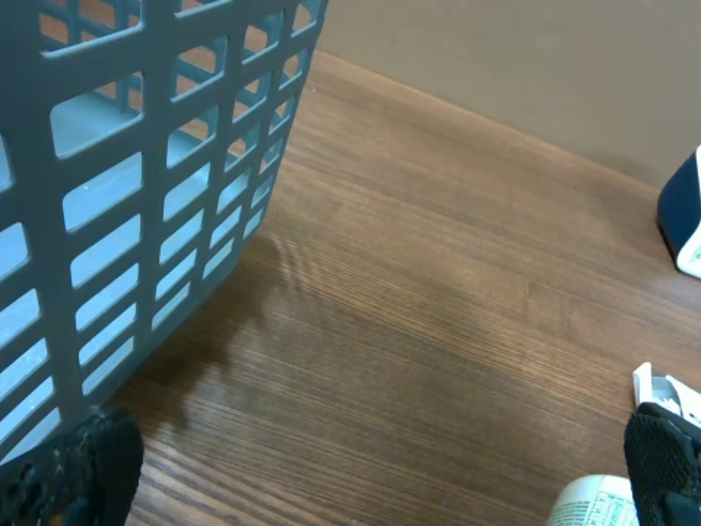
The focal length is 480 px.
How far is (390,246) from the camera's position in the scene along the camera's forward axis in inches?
14.08

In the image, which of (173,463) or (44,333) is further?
(173,463)

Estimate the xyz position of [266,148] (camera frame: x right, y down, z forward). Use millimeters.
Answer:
(-38, -53, 221)

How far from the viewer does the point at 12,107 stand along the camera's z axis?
3.53 inches

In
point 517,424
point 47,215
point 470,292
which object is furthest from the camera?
point 470,292

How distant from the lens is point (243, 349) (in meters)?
0.266

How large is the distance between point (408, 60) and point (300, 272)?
1.204 ft

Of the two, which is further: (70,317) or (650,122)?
(650,122)

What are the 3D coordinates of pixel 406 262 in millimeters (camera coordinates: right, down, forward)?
(42, -1, 350)

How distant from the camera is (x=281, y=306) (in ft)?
0.963

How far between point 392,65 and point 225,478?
50.4 cm

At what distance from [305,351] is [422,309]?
89 millimetres

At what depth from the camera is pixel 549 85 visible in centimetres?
53.2

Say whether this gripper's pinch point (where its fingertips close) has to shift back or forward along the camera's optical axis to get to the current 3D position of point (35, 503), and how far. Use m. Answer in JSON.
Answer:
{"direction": "back", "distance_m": 0.025}

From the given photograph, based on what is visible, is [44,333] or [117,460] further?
[44,333]

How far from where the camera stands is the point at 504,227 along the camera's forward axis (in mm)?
413

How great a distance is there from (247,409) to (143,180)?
141mm

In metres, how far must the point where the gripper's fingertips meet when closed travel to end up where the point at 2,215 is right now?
0.088

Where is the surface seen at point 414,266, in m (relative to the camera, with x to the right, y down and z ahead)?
(0.047, 0.003, 0.348)

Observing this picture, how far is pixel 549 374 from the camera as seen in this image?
30.4cm

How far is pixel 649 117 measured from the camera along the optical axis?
20.40 inches

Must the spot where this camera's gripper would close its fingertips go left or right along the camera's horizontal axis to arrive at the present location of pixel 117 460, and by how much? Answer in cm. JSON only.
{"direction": "left", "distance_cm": 4.9}

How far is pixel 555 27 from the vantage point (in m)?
0.494

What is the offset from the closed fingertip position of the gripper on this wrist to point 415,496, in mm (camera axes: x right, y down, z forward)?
(25, 80, 135)

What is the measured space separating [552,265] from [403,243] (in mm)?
135

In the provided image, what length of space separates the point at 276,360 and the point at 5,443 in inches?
5.27

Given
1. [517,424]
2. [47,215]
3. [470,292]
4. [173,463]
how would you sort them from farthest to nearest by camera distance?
[470,292]
[517,424]
[173,463]
[47,215]
